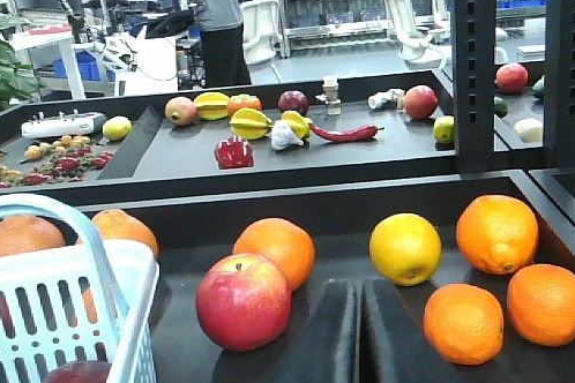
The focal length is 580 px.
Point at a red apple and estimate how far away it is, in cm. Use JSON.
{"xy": [243, 300], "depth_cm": 57.2}
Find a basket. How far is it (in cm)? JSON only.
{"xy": [39, 284], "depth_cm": 51.0}
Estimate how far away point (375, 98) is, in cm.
151.4
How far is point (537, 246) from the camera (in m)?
0.699
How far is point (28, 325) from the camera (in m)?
0.516
